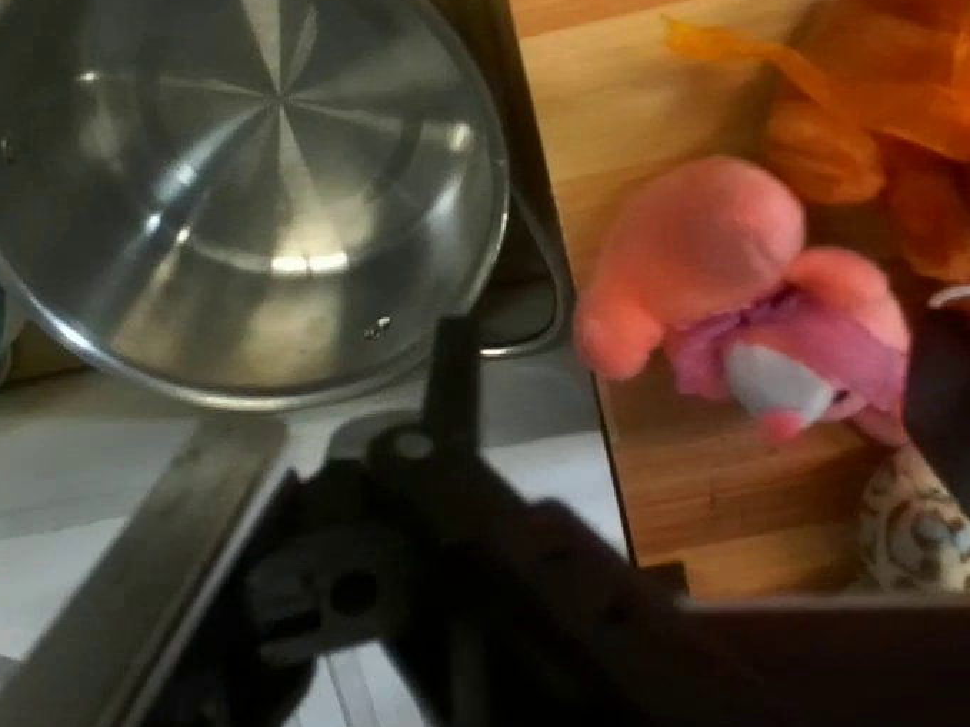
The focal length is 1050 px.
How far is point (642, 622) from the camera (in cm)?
8.4
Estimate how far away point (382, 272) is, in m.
0.278
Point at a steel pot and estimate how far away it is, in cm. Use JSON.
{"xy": [233, 169], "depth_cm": 27.5}
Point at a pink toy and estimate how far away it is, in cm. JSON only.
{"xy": [773, 319], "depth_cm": 18.1}
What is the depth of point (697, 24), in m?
0.200
